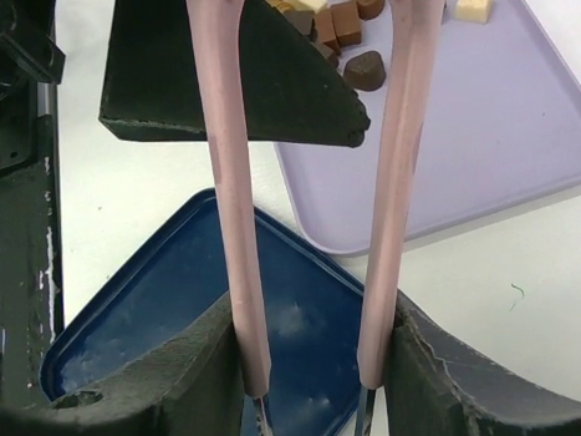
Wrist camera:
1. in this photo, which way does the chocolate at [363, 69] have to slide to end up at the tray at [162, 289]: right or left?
Left
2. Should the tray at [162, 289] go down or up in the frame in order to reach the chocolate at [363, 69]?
Up
